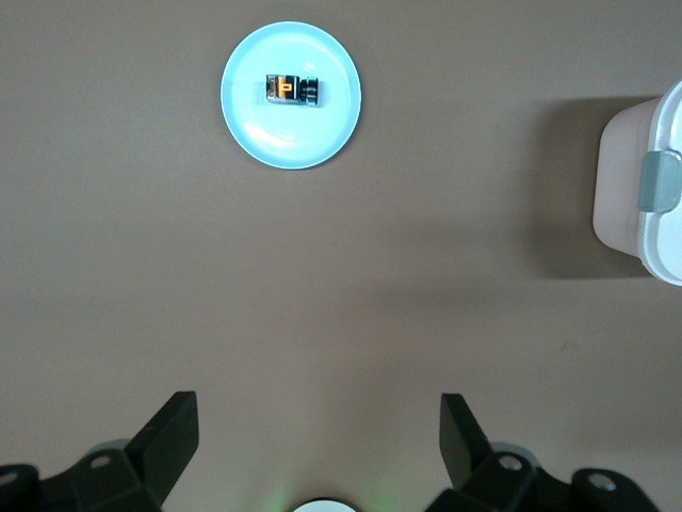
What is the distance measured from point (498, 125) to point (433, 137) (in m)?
0.093

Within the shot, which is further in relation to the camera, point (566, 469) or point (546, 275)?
point (566, 469)

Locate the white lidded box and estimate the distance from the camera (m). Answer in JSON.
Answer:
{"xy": [650, 192], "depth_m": 0.446}

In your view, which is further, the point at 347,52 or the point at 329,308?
the point at 329,308

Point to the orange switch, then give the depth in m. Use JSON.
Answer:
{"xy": [292, 89], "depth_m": 0.523}

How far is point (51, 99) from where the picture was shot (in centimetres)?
55.3

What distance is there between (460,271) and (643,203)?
0.787 feet

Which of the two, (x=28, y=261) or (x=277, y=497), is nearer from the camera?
(x=28, y=261)

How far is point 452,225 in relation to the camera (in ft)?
1.975

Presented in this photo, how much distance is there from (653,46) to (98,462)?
0.749m

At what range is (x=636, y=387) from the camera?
0.663m

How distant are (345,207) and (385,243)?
0.078m

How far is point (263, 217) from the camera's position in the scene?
0.592 meters

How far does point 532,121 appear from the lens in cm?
57.5

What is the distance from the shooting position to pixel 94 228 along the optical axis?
589 millimetres

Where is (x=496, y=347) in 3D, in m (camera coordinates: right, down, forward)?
(0.236, 0.135, 0.642)

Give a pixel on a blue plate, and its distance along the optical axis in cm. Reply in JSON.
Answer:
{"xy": [288, 132], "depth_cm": 56.8}

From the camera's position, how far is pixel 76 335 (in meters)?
0.620

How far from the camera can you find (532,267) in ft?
2.027

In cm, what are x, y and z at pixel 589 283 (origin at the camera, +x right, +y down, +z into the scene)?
(37.4, 3.5, 62.5)
